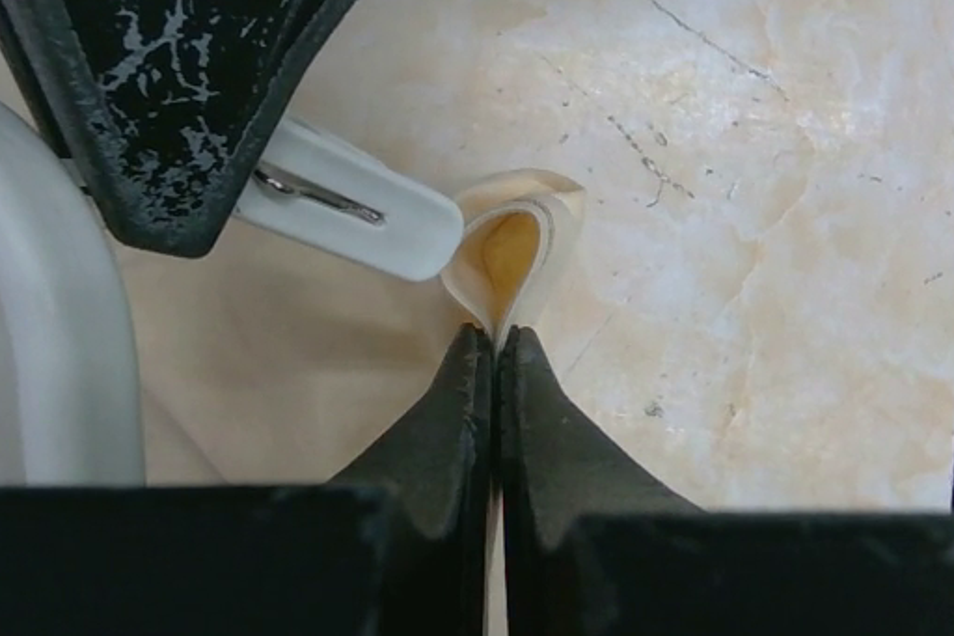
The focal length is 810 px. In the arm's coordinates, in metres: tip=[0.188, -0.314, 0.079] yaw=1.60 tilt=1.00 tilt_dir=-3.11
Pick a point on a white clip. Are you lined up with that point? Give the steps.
White clip: pixel (325, 196)
Going straight down, the gripper lands at: (502, 349)
Gap right in the image ≈ -0.024 m
Gap up in the image ≈ 0.021 m
Image right, in the arm's axes = (cos(yaw), sin(yaw)) = (cos(1.60), sin(1.60)) = (-0.029, 1.000)
Image up, in the arm's axes = (-sin(yaw), cos(yaw)) = (-1.000, -0.029)
Move = gap right × image right + gap up × image up = -0.024 × (-0.029, 1.000) + 0.021 × (-1.000, -0.029) = (-0.020, -0.025) m
New position = tip + move = (0.188, -0.314) + (-0.020, -0.025) = (0.168, -0.339) m
Distance to move = √((-0.020)² + (-0.025)²) = 0.032 m
Lined up (within 0.02 m)? 0.032 ≥ 0.02, so no
